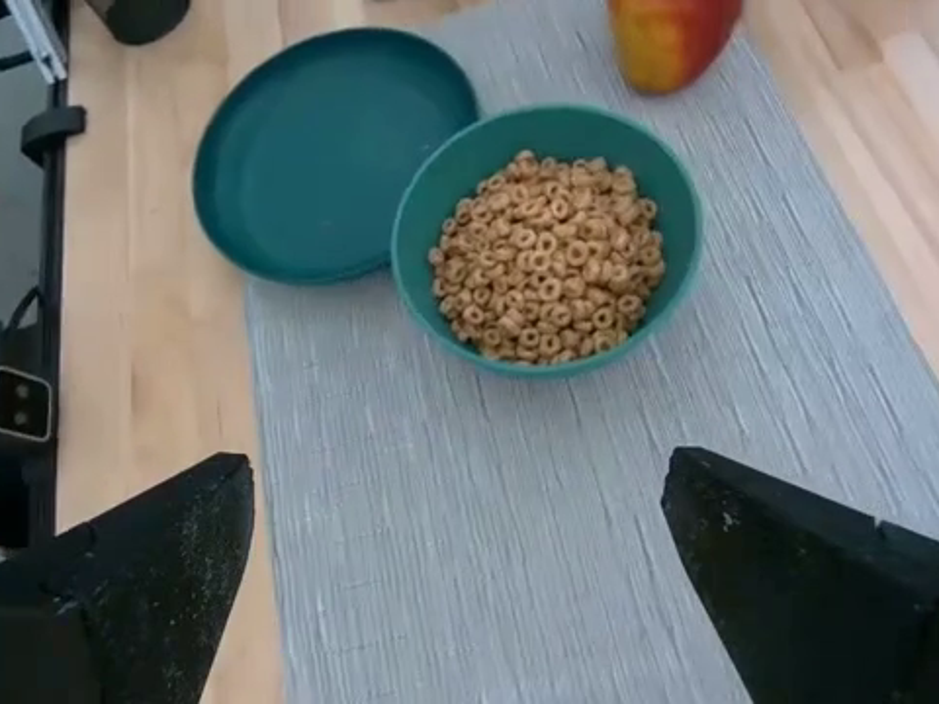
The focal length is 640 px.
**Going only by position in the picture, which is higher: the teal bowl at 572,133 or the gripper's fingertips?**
the teal bowl at 572,133

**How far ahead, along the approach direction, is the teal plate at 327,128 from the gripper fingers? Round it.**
39 centimeters

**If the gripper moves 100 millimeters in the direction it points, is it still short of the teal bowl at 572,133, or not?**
yes

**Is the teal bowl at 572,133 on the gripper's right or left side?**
right

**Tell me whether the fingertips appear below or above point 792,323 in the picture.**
below

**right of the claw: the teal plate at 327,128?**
no

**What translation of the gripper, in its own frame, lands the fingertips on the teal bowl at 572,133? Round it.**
8 centimeters right, then 5 centimeters up, then 27 centimeters forward

